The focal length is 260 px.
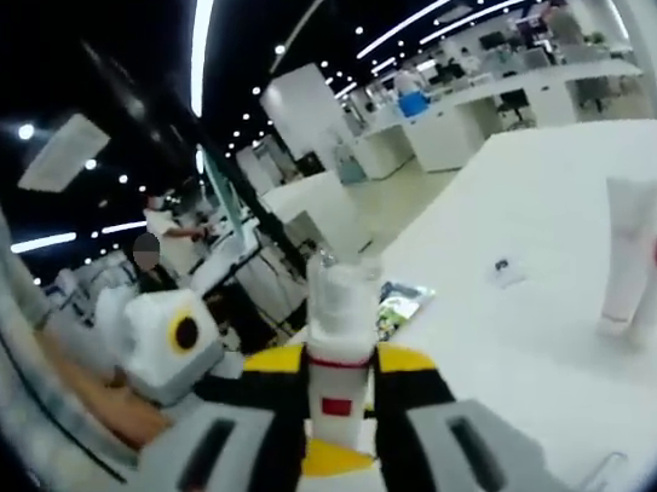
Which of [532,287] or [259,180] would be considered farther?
[259,180]

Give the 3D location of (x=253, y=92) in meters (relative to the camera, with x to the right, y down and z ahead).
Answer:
(-1.496, -2.954, 4.115)

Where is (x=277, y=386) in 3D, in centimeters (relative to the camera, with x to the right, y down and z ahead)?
(-1.8, 4.8, 7.5)

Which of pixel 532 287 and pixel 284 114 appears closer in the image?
pixel 532 287

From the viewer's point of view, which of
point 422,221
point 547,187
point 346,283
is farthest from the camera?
point 422,221

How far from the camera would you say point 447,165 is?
8.324ft

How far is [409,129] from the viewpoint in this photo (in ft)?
8.479

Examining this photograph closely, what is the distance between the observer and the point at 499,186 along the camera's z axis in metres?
0.507

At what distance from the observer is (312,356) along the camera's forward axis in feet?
0.320

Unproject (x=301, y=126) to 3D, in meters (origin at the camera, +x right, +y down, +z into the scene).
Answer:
(-0.467, -2.015, 3.931)

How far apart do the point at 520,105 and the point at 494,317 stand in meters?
3.026

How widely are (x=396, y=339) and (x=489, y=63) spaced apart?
214.60 inches

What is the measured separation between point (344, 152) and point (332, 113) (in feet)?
2.705

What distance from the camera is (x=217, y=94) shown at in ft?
11.389

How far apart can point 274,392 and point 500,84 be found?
309.5cm

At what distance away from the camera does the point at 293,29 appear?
8.489 ft

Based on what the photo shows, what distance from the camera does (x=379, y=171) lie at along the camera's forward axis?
358.0 cm

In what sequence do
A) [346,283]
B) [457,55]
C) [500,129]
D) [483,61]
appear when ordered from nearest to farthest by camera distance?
[346,283] → [500,129] → [483,61] → [457,55]

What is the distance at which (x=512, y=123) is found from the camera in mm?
2269

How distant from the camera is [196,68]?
192.9cm

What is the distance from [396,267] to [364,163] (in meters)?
3.475

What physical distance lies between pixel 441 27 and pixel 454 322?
19.839 feet
